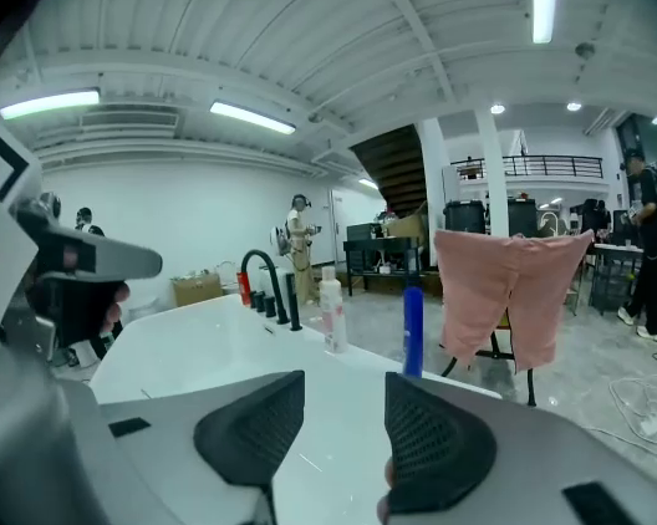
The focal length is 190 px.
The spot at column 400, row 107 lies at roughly 2.34 m from the camera.
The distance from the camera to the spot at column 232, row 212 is 3.23 m.
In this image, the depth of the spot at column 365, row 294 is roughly 2.96 m.
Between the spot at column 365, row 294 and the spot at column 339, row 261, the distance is 2.44 m.
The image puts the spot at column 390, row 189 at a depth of 4.19 m.
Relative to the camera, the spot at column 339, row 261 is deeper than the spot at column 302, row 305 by 2.57 m.
